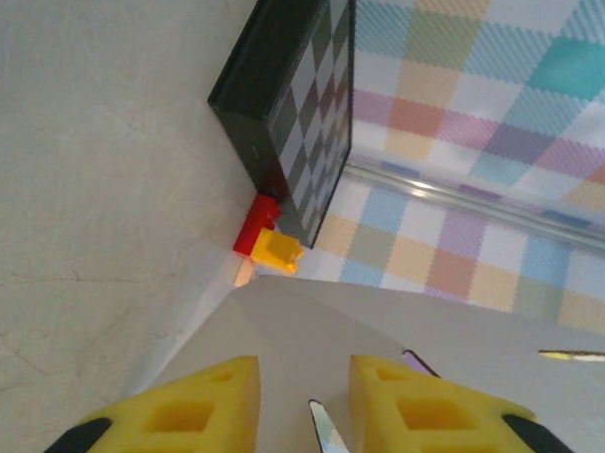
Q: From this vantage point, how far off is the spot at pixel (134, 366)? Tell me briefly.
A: The camera is 273mm from the spot at pixel (134, 366).
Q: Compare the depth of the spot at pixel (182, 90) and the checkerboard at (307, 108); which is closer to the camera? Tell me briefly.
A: Pretty sure it's the spot at pixel (182, 90).
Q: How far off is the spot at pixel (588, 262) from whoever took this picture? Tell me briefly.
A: Around 813mm.
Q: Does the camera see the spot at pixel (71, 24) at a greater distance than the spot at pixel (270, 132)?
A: No
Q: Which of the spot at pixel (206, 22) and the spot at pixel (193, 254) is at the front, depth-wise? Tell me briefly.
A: It's the spot at pixel (206, 22).
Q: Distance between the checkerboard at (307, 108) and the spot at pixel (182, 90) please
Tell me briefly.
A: Estimated: 129mm.
